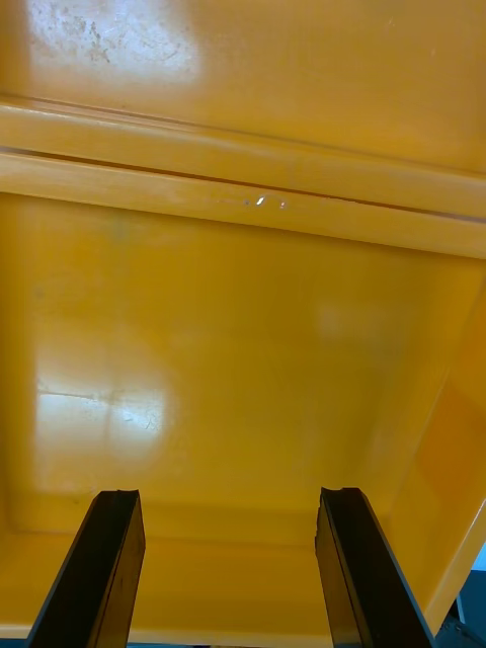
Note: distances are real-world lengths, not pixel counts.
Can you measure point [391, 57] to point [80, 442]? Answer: 29.9 centimetres.
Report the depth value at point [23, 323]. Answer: 24.1 centimetres.
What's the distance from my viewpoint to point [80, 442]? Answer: 27.8 centimetres.
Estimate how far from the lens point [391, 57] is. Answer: 19.6 centimetres.
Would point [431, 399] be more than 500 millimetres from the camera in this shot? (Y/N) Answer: N.
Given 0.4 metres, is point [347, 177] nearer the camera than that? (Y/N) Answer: Y.
